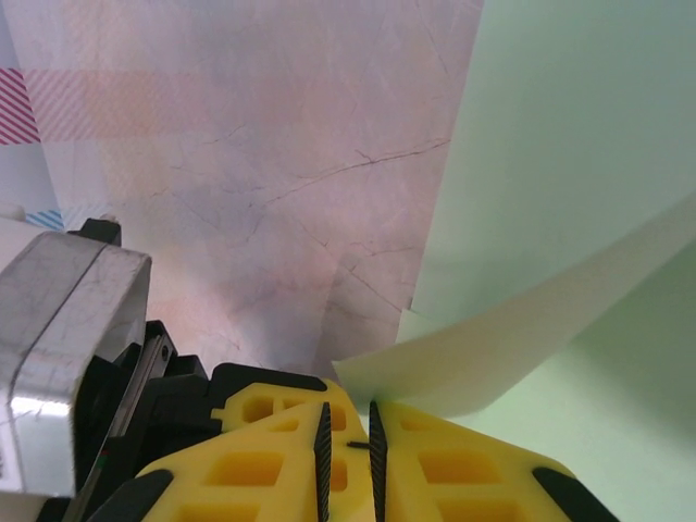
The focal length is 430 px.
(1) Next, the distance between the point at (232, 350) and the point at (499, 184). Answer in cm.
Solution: 18.9 cm
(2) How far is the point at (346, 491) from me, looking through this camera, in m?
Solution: 0.124 m
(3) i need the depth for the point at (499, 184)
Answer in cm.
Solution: 10.1 cm
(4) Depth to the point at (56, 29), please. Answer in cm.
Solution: 33.6 cm
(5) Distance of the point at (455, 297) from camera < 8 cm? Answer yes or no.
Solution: No
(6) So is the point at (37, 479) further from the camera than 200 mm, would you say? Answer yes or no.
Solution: No
